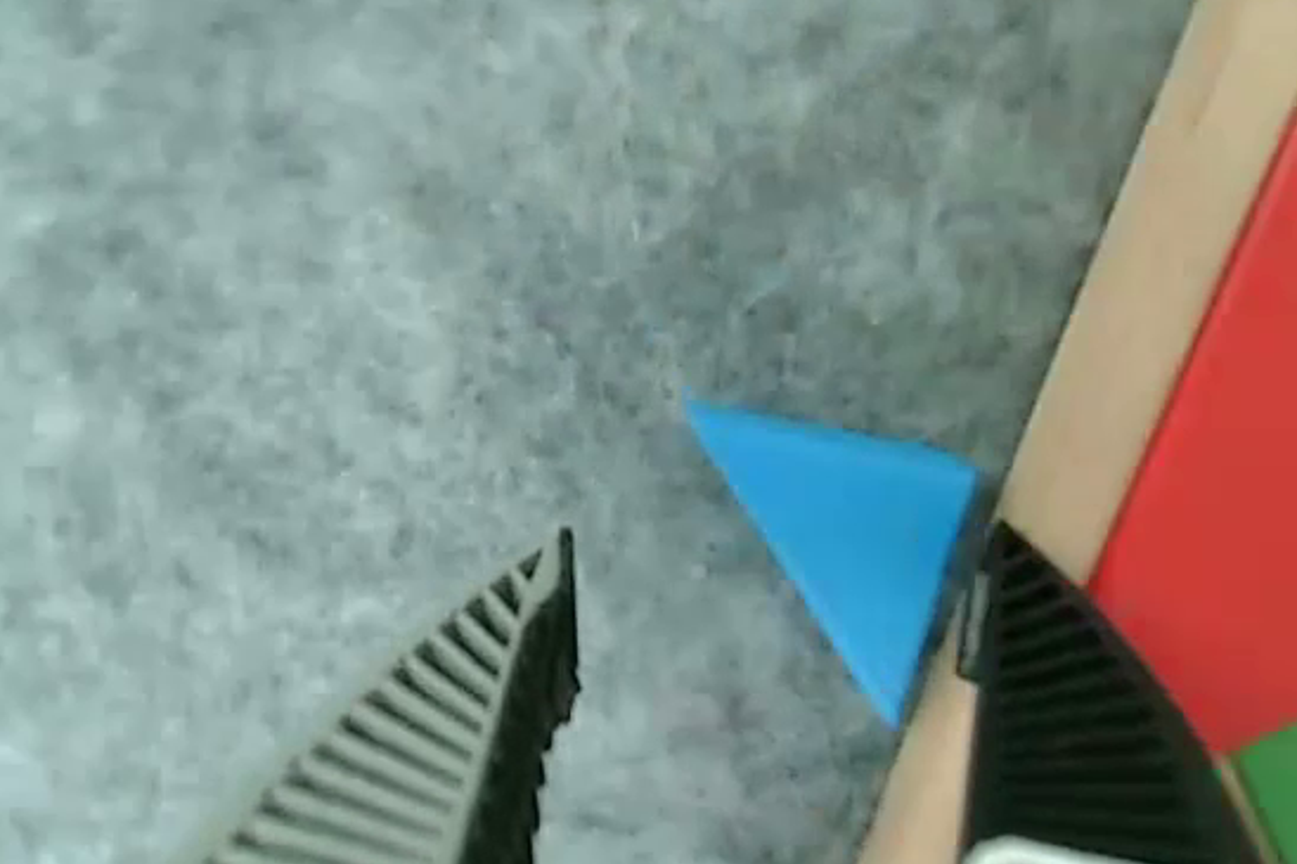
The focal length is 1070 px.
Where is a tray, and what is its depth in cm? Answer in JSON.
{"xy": [1130, 382], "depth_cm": 11.7}
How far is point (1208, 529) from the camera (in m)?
0.120
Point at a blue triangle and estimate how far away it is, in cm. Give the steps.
Location: (843, 524)
Edge pixels: (782, 567), (954, 454)
Size in pixels = √((954 - 782)² + (567 - 454)²) = 206 px
Real size ≈ 2.3 cm
Distance from the camera = focal length · real size / size in pixels = 1070 · 2.3 / 206 = 11.9 cm
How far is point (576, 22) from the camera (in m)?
0.113
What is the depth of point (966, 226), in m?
0.120
